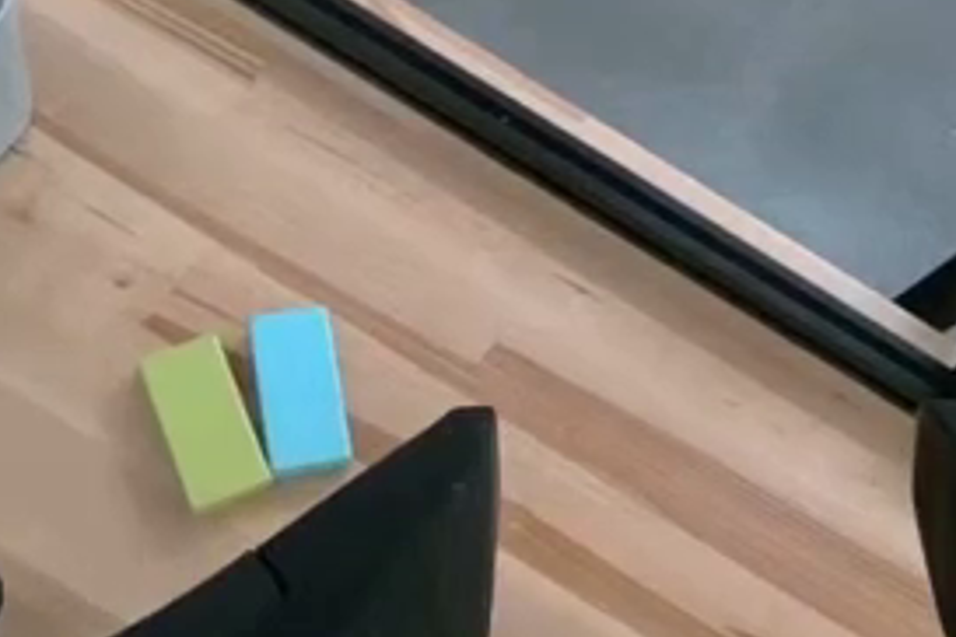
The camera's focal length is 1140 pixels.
approx. length of the yellow-green block at (x=190, y=386):
0.060 metres
the yellow-green block at (x=190, y=386) width (real):
0.029 metres
lens-to-yellow-green block at (x=190, y=386) distance:
0.416 metres
